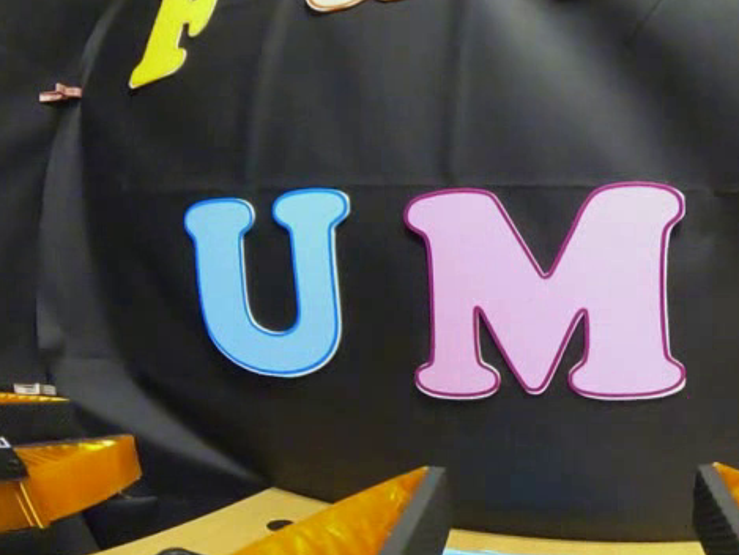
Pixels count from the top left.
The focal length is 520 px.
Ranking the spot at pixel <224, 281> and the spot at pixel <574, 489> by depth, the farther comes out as the spot at pixel <224, 281>.
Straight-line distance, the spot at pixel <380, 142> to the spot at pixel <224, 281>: thirty-six centimetres.
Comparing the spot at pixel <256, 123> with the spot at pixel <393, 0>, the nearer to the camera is the spot at pixel <393, 0>.
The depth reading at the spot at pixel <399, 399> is seventy-three centimetres.
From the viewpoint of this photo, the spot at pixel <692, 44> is forty-seven centimetres away.
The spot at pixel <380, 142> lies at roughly sixty-nine centimetres from the camera.
